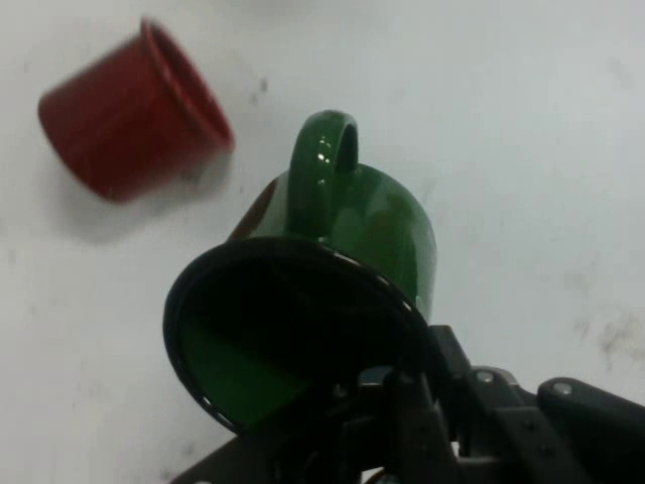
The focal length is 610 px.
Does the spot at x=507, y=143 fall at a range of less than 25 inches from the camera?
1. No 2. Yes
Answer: 2. Yes
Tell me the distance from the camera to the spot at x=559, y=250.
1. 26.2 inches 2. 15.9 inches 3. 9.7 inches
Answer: 2. 15.9 inches
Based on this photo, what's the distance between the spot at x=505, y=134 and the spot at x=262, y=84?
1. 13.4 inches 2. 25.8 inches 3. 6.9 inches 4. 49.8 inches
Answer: 3. 6.9 inches
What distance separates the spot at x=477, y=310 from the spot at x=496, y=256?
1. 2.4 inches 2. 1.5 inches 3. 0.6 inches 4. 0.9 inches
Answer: 2. 1.5 inches
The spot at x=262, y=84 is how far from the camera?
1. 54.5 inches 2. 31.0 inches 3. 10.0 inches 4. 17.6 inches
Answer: 4. 17.6 inches
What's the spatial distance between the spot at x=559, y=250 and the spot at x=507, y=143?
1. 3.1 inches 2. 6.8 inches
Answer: 1. 3.1 inches
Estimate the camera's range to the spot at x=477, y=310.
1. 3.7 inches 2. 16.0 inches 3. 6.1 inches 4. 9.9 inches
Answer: 2. 16.0 inches
